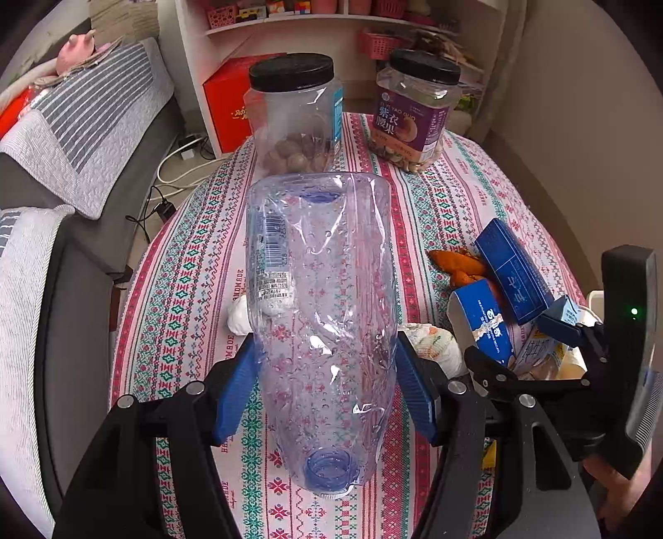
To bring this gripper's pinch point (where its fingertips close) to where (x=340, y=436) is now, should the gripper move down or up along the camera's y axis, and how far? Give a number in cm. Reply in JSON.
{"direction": "down", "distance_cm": 5.1}

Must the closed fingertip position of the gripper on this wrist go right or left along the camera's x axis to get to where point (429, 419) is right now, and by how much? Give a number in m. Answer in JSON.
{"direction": "right", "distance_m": 0.032}

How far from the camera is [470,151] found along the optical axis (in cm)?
37.5

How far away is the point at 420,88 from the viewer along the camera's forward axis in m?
0.23

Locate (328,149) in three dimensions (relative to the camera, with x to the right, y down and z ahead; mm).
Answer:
(3, -159, 298)

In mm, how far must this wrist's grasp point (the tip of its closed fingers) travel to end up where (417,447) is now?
150

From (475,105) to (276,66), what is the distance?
0.87m

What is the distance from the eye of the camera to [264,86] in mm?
200

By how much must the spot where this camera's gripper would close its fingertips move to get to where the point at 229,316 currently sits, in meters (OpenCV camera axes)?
(-0.083, 0.002, 0.077)

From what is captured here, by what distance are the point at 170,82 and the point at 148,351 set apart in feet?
3.26

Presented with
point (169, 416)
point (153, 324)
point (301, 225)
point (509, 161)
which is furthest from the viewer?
point (509, 161)

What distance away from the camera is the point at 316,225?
106mm

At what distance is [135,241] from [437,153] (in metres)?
0.77

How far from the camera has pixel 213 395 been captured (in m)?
0.07

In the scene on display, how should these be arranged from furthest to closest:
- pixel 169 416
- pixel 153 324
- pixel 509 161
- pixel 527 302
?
pixel 509 161
pixel 153 324
pixel 527 302
pixel 169 416

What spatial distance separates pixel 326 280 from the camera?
106 mm

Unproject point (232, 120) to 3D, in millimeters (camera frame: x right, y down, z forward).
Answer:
(-305, -500, 678)

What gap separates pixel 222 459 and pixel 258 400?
70 millimetres

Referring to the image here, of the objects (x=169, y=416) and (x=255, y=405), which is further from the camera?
(x=255, y=405)

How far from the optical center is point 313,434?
4.56 inches

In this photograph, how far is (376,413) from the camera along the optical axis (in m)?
0.12

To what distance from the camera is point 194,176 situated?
73.2 cm

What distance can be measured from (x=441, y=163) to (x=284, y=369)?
384 millimetres

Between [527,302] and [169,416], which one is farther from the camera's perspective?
[527,302]

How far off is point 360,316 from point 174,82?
1158mm

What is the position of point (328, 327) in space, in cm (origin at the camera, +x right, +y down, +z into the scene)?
(0.1, 2.3, 10.8)

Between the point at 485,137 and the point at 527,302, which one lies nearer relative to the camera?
the point at 527,302
